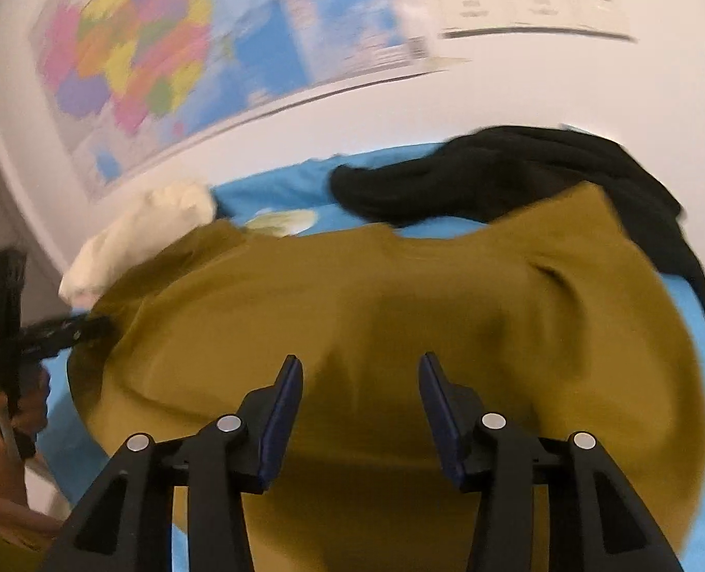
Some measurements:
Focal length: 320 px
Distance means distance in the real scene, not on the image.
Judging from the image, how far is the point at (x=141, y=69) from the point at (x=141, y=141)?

0.161m

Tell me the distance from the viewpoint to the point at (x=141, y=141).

0.511m

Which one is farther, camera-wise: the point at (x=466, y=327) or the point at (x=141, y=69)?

the point at (x=141, y=69)

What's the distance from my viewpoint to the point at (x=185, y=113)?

0.449m

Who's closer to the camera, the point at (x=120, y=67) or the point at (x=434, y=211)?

the point at (x=434, y=211)

